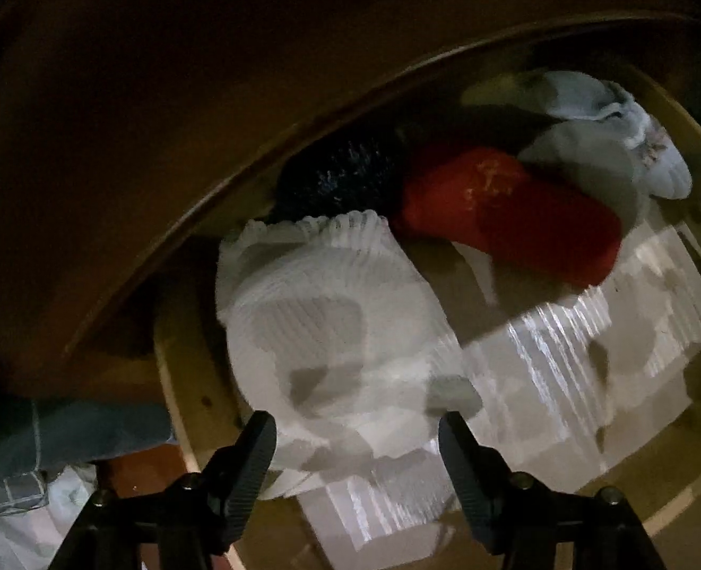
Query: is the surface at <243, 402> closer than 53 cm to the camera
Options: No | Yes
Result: Yes
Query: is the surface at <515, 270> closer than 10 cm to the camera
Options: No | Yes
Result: No
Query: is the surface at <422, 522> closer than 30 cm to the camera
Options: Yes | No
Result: Yes
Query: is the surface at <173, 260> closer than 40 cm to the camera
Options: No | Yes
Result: Yes
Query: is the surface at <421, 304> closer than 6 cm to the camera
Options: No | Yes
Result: No
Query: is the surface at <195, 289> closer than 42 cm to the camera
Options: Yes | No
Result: Yes
